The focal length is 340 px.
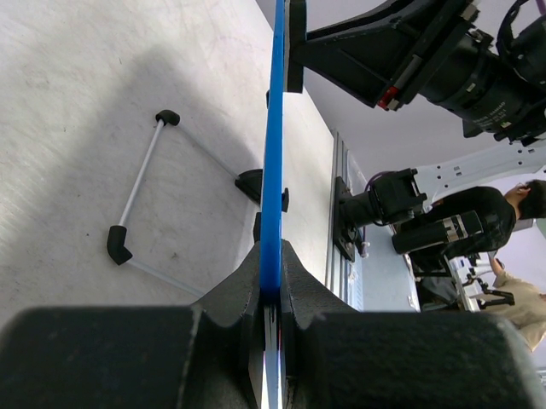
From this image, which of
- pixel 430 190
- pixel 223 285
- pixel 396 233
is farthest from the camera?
pixel 396 233

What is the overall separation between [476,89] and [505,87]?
0.081 ft

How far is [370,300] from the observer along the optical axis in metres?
0.630

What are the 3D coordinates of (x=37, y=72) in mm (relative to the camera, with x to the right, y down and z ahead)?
(-153, -89, 213)

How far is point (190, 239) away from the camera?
0.283 metres

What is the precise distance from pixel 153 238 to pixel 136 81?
14.1 cm

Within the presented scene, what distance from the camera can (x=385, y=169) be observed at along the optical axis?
3.122 feet

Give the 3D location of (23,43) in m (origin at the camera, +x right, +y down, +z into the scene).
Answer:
(-0.160, -0.106, 0.212)

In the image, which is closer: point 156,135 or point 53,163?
point 53,163

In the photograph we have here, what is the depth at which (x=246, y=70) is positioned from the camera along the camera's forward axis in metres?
0.485

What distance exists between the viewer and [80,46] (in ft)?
0.818

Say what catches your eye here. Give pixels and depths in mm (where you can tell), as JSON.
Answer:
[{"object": "whiteboard", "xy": [275, 170], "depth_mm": 115}, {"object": "thin wire stand", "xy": [137, 188]}]

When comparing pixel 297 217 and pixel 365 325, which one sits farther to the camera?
pixel 297 217

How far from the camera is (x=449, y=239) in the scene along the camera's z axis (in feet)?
2.994

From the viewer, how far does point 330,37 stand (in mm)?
262

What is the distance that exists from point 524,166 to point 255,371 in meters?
0.594

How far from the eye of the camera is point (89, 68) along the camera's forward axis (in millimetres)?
250

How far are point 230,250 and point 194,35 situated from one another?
0.258 m
